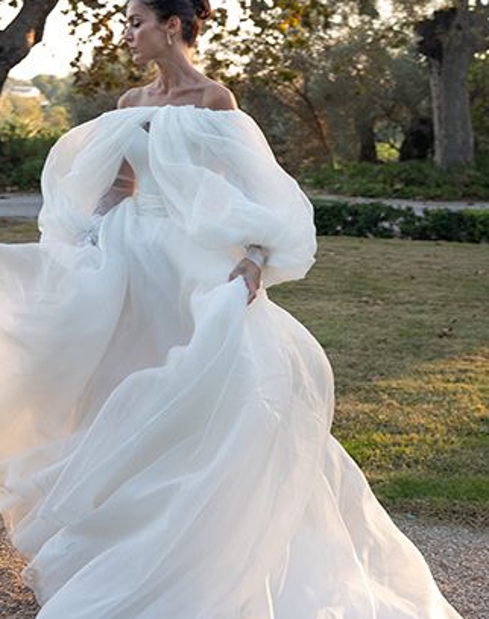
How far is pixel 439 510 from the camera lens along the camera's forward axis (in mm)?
6017

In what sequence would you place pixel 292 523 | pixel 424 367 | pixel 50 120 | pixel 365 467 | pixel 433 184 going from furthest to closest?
1. pixel 50 120
2. pixel 433 184
3. pixel 424 367
4. pixel 365 467
5. pixel 292 523

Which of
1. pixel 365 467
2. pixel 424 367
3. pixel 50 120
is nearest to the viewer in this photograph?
pixel 365 467

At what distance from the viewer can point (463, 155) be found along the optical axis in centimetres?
2629

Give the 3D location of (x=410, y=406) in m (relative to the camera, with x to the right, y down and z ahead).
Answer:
(1.11, 0.65, 7.98)

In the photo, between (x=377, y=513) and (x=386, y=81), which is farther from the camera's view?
(x=386, y=81)

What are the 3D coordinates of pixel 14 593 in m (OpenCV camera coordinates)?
(-0.88, 1.08, 4.53)

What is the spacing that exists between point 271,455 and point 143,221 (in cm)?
104

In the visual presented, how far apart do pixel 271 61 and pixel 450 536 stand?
26.2m

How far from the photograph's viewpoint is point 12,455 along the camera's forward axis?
4.20 metres

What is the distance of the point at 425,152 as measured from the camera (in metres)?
30.6

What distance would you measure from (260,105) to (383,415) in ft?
86.2

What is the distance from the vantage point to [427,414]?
7.80 meters

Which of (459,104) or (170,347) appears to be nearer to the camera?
(170,347)

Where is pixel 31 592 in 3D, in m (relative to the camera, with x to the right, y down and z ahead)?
(-0.82, 1.08, 4.54)

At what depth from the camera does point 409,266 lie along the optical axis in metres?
14.0

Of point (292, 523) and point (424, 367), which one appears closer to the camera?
point (292, 523)

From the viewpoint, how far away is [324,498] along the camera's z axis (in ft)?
12.9

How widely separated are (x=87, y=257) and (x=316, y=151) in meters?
29.5

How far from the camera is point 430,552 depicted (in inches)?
213

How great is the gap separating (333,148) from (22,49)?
511 inches

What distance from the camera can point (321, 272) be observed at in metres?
13.4

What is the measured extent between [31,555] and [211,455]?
2.71 feet
